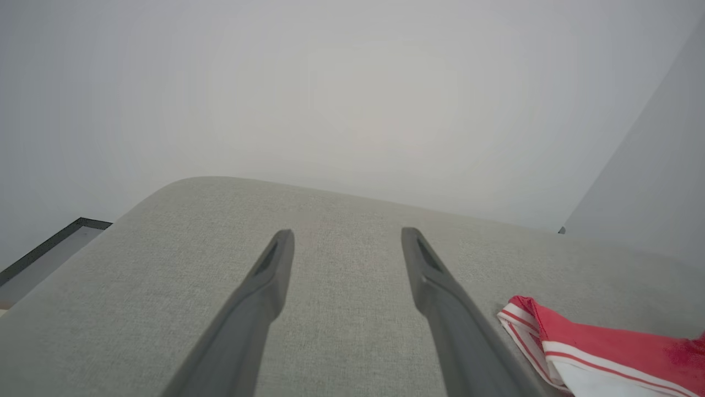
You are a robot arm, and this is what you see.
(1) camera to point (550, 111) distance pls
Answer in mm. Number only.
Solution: 598
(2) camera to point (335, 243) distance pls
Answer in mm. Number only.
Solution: 338
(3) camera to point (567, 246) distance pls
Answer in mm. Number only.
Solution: 384
